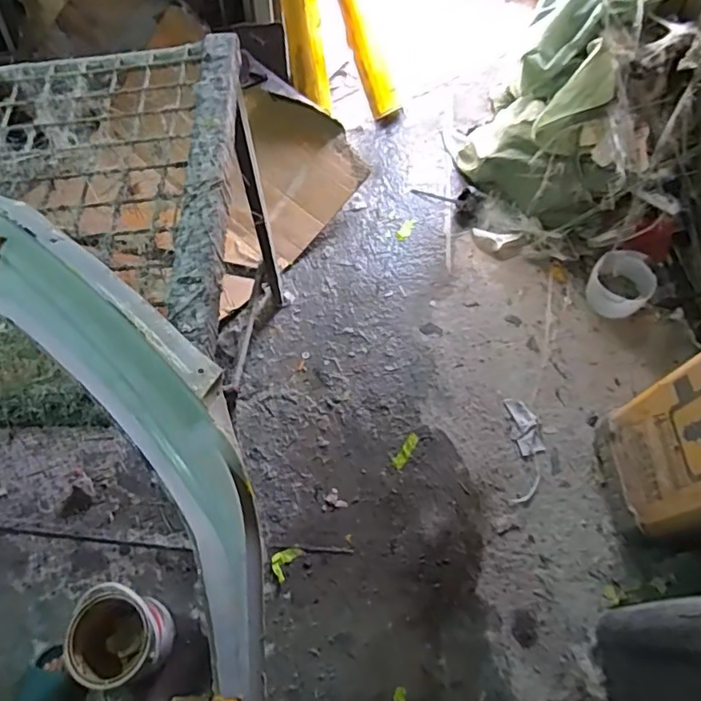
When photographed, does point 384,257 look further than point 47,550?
Yes

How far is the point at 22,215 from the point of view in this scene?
64.3 cm

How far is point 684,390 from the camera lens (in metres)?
1.10

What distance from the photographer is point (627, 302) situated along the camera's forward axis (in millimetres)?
1544

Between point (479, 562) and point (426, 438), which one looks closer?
point (479, 562)

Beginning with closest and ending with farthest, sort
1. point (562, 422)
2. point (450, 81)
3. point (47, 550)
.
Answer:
point (47, 550) < point (562, 422) < point (450, 81)

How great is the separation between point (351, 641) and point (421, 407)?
0.57m

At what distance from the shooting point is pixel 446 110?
1.93 metres

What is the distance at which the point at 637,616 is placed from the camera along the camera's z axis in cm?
106.2

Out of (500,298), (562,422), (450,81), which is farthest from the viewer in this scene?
(450,81)

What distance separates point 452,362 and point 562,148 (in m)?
0.64

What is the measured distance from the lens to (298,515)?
4.241 ft

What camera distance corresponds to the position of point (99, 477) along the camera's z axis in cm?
129.1

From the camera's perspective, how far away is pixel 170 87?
0.80 m

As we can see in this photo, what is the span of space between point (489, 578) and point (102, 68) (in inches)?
49.38

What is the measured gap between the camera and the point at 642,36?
5.273ft

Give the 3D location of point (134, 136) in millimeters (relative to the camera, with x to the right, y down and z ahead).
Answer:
(-307, -304, 756)

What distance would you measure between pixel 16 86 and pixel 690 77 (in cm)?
157.4

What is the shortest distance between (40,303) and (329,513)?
884 mm

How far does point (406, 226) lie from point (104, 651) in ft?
4.46

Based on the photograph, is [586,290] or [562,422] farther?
[586,290]

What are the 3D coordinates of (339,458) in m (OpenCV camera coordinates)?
(-0.030, 0.268, 1.366)

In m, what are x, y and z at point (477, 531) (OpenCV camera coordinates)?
(0.285, 0.415, 1.288)
